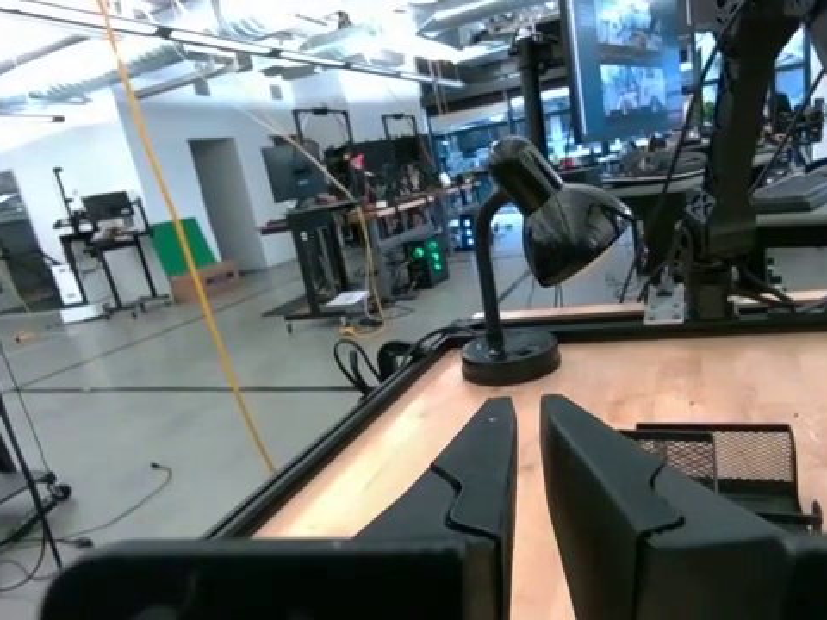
How far left/right, up/down and in/out from the fingertips is the organizer at (x=738, y=457)? A rough figure will do. Answer in a sentence. My fingers reach the organizer at (x=738, y=457) once I move 180 mm to the right, 174 mm down and 242 mm forward.
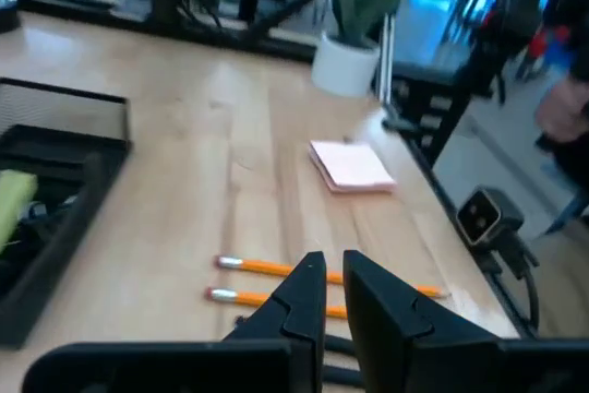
How far left/right, up/down and in/out from the fingertips is the orange pencil at (x=250, y=265)? A rough figure will do. Answer in a sentence. My fingers reach the orange pencil at (x=250, y=265) once I move 48 mm to the left, 85 mm down and 142 mm forward.
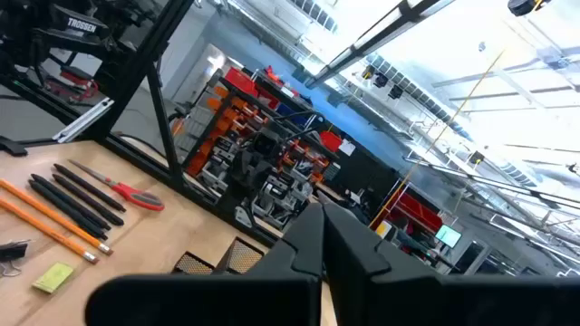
How far left/right, up/down and in/out from the fingertips is the yellow-green eraser at (x=53, y=277)? A rough figure will do. Answer in a sentence. My fingers reach the yellow-green eraser at (x=53, y=277) once I move 269 mm to the left, 171 mm down and 157 mm forward.
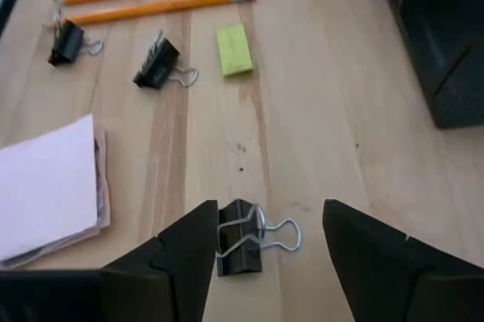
How far left/right, up/down and in/out from the fingertips is the yellow-green eraser at (x=235, y=61)? A rough figure will do. Answer in a sentence. My fingers reach the yellow-green eraser at (x=235, y=61) once I move 15 mm to the left, 50 mm up and 104 mm forward.
